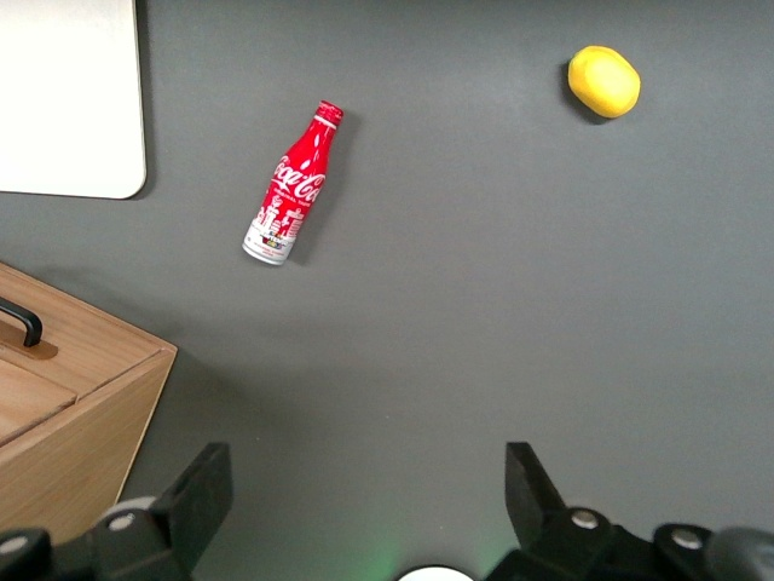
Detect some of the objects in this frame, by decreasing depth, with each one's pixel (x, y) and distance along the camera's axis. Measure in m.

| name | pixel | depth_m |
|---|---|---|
| silver laptop | [71, 116] | 0.541 |
| red coca-cola bottle | [299, 177] | 0.495 |
| yellow lemon | [600, 78] | 0.457 |
| wooden drawer box | [78, 404] | 0.439 |

